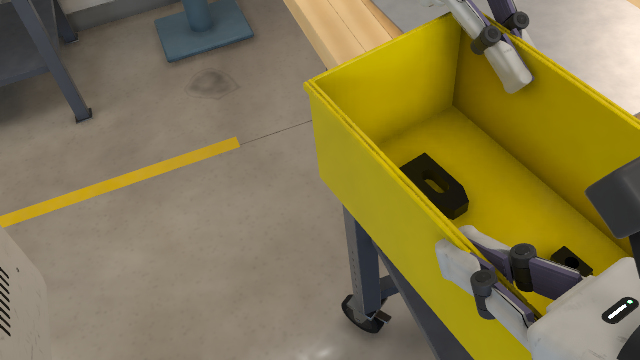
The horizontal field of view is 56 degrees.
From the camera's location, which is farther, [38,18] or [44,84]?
[44,84]

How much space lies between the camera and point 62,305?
1.860m

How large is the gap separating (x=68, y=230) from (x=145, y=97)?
26.97 inches

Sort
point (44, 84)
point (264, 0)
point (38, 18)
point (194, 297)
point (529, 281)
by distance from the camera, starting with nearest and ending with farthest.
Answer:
1. point (529, 281)
2. point (194, 297)
3. point (38, 18)
4. point (44, 84)
5. point (264, 0)

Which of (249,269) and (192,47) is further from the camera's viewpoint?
(192,47)

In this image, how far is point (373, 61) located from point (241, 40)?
2.274 metres

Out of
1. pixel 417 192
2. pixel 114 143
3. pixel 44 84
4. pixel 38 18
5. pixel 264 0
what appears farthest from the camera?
pixel 264 0

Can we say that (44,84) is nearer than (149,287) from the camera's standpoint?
No

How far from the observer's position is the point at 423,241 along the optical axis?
0.416 meters

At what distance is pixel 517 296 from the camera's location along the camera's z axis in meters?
0.338

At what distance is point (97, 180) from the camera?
2.199 metres

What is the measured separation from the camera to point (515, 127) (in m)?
0.526

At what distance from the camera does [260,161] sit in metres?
2.176

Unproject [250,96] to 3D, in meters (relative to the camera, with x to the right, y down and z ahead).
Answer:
(-0.281, -0.338, 2.419)

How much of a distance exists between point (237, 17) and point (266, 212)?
114.1 centimetres

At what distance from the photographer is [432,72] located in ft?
1.785

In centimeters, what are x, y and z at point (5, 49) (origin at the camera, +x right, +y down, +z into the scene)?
(-125.0, -51.9, 237.6)

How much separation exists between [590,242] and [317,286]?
1.370 meters

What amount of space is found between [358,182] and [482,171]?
0.135 metres

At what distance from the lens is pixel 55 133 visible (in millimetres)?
2395

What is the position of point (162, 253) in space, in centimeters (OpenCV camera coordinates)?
(-51.4, 24.0, 195.1)

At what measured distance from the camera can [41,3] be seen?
2.580 metres

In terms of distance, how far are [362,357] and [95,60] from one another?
184.9 cm
